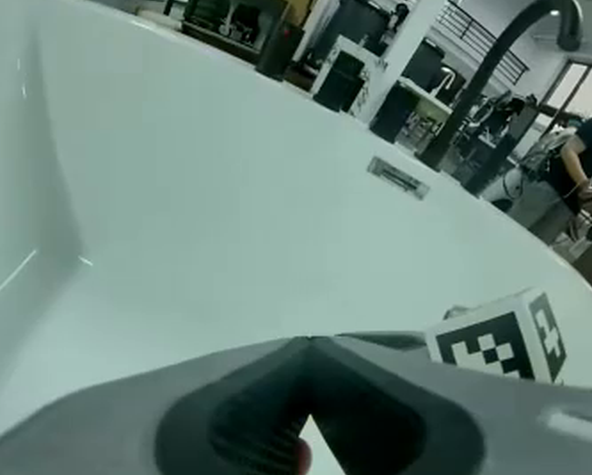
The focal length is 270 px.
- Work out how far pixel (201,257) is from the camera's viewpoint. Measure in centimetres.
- 47.0 cm, roughly.
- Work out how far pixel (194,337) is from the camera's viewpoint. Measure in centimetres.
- 50.2 cm, roughly.
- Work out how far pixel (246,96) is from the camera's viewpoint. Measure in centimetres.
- 36.6 cm, roughly.
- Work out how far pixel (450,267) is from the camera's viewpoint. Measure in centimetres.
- 44.6 cm, roughly.
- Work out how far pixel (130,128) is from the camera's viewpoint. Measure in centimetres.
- 38.7 cm, roughly.
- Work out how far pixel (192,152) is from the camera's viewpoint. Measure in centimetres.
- 40.2 cm, roughly.
